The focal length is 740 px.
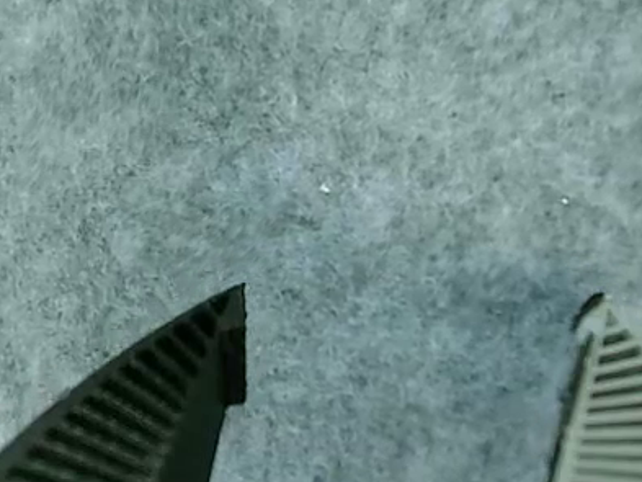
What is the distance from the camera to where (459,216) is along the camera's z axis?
132 mm

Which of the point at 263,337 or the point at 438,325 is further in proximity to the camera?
the point at 263,337

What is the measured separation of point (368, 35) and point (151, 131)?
2.29 inches

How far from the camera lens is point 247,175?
0.155m

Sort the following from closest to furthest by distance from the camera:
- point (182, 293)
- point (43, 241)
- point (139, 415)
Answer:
point (139, 415)
point (182, 293)
point (43, 241)

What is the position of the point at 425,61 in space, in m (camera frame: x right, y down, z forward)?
(0.019, -0.032, 0.132)

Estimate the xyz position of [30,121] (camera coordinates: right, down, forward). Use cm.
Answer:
(-7.6, -3.1, 18.7)

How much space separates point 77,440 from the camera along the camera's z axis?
0.092 meters

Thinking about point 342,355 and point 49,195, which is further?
point 49,195

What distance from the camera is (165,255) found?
6.64 inches

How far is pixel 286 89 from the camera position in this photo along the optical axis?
5.81 inches

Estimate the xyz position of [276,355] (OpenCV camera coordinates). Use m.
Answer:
(-0.009, 0.024, 0.156)

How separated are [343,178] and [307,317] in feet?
0.097

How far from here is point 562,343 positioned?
0.414 ft

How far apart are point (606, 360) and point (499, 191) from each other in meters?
0.035

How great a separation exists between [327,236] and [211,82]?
0.141ft

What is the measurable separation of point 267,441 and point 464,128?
0.257 feet

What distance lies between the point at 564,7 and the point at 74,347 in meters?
0.139

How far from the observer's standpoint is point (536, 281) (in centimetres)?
12.7

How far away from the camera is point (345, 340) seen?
147 millimetres

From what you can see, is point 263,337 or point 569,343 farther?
point 263,337

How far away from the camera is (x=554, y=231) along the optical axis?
0.410ft

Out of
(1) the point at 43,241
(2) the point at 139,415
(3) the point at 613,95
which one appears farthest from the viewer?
(1) the point at 43,241
